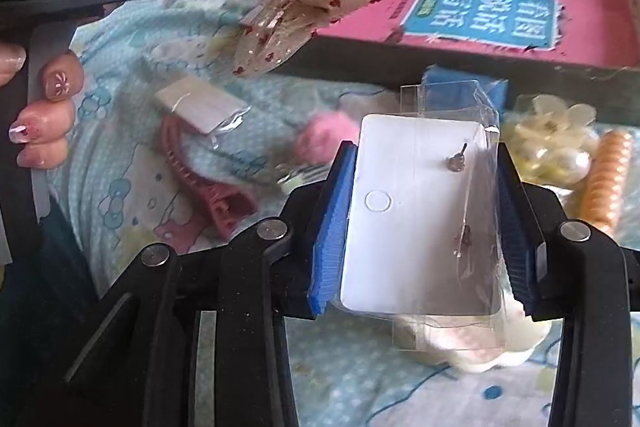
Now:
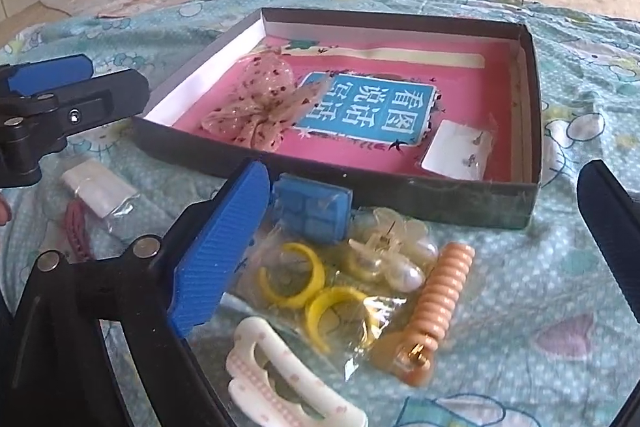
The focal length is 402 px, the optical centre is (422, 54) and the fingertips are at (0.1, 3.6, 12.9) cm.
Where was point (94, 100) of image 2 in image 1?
out of view
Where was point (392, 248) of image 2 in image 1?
[560, 132]
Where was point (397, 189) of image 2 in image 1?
[552, 78]
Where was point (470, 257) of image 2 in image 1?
[629, 146]
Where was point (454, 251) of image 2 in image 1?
[616, 139]
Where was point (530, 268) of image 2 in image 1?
out of view
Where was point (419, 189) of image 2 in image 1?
[576, 77]
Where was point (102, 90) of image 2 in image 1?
out of view
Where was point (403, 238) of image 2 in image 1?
[569, 123]
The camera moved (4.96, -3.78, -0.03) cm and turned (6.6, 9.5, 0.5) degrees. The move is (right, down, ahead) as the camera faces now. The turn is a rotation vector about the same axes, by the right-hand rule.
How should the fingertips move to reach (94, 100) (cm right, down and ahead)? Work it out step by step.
In image 1: out of view, so can't triangulate
Estimated depth ≈ 11.0 cm
Right of the camera ≈ -12.1 cm
Down from the camera ≈ 1.7 cm
Offset = (right, down, depth) − fingertips = (-12.1, 1.7, 11.0) − (0.1, 3.6, 12.9) = (-12.2, -1.9, -1.9) cm
If I closed now, would that point be between the fingertips? no
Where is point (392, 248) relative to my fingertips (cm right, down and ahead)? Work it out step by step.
In image 1: (560, 132)
Lens distortion: too large to triangulate
Estimated depth ≈ 18.0 cm
Right of the camera ≈ -1.5 cm
Down from the camera ≈ 9.5 cm
Offset = (right, down, depth) − fingertips = (-1.5, 9.5, 18.0) − (0.1, 3.6, 12.9) = (-1.6, 5.9, 5.1) cm
If I closed now, would that point be between the fingertips? no
